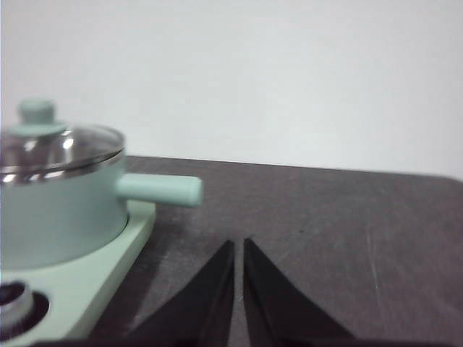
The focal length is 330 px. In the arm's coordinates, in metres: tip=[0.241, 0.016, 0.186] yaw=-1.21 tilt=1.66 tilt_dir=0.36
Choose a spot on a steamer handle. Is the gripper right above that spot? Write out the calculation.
Steamer handle: pixel (159, 189)
Where the gripper would land: below the picture
Offset right in the picture ≈ -0.077 m
Offset up in the picture ≈ 0.190 m
Picture right, in the arm's axes = (cos(yaw), sin(yaw)) = (cos(-1.21), sin(-1.21)) = (0.353, -0.936)
Picture up, in the arm's axes = (-sin(yaw), cos(yaw)) = (0.936, 0.353)
Move = offset right × picture right + offset up × picture up = -0.077 × (0.353, -0.936) + 0.190 × (0.936, 0.353) = (0.151, 0.139) m
Goal = tip + move = (0.241, 0.016) + (0.151, 0.139) = (0.392, 0.155) m
Distance to move = √(0.151² + 0.139²) = 0.205 m
Lined up (within 0.02 m)? 0.205 ≥ 0.02, so no
